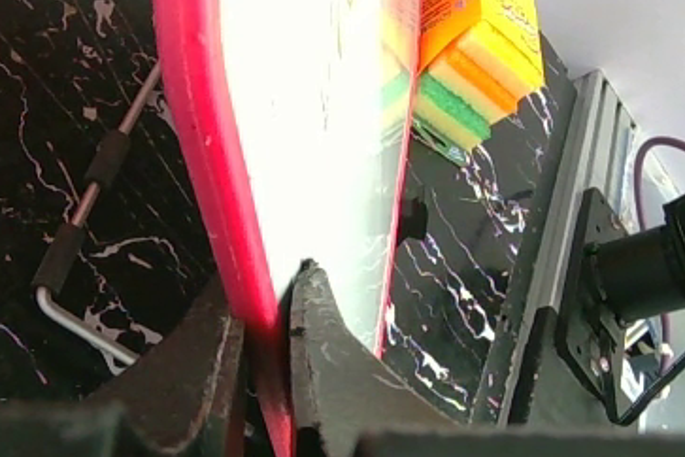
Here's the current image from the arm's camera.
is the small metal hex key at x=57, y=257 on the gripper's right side No
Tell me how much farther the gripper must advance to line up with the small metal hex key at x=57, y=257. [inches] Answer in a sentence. In the gripper's forward direction, the gap from the tips to the small metal hex key at x=57, y=257 measures 2.9 inches.
